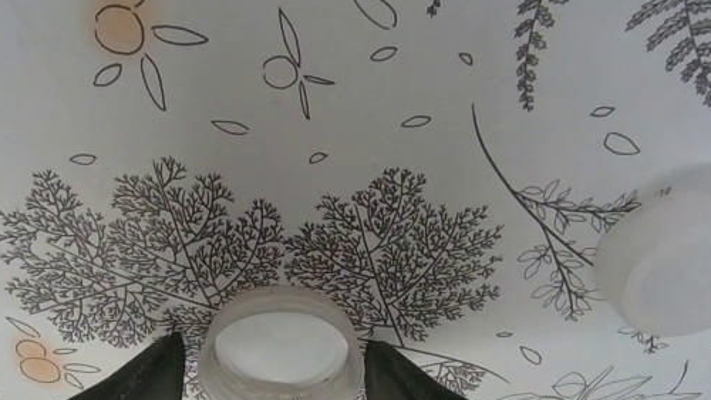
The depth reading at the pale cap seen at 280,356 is 15 cm.
